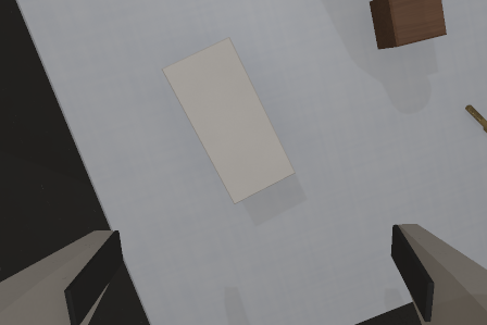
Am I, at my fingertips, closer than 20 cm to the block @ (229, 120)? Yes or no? yes
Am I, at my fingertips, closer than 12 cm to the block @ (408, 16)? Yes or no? no
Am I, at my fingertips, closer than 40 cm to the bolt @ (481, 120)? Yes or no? yes
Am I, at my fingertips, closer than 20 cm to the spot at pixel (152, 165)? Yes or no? yes
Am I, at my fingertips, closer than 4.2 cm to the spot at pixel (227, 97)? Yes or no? no
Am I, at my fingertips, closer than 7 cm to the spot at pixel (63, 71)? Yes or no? no
